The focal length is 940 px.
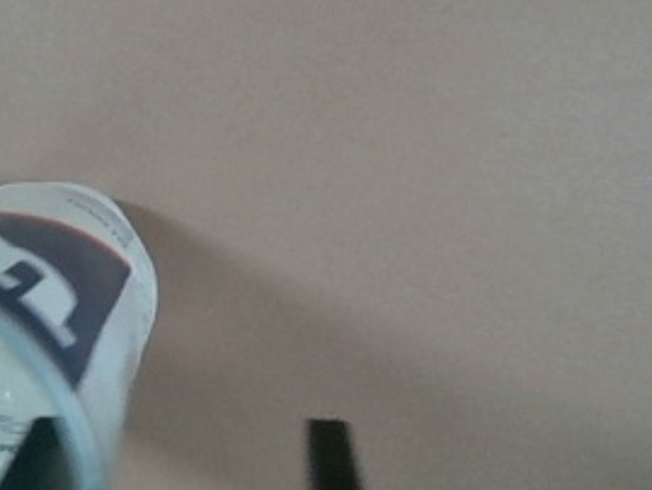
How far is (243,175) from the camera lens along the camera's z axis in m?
0.328

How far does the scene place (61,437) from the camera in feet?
0.509

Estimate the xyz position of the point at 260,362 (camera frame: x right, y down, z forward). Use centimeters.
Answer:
(-2.3, 4.0, 33.3)

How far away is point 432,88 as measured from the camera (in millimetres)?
325

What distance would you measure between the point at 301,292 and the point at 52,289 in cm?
16.3

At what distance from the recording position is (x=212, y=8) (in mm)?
324

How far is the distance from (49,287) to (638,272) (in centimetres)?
22.1

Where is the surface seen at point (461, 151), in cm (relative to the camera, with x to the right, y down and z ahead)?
(4.6, -3.3, 32.7)

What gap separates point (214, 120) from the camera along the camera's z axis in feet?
1.072

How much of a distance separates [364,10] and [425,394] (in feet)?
0.439

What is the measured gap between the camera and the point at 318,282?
330 mm

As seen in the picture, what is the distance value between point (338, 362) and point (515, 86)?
0.113 metres

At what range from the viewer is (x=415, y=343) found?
1.088ft

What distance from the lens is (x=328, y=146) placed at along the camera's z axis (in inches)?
12.87

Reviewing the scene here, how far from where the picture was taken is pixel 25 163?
32.9 centimetres

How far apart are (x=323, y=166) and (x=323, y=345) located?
62mm

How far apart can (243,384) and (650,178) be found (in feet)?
0.512

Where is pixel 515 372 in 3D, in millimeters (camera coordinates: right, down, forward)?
(64, 42, 332)
